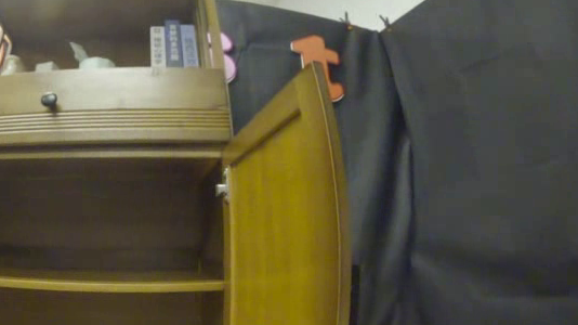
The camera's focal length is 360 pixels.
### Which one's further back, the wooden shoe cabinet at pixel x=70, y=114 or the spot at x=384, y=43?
spot at x=384, y=43

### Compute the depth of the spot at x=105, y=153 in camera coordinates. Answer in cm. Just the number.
44.9

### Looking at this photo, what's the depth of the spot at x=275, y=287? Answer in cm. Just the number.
32.9

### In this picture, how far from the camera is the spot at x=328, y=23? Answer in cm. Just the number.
140.3

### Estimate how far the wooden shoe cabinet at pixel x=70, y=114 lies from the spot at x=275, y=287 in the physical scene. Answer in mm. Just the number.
396

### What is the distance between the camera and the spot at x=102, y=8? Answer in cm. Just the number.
77.4

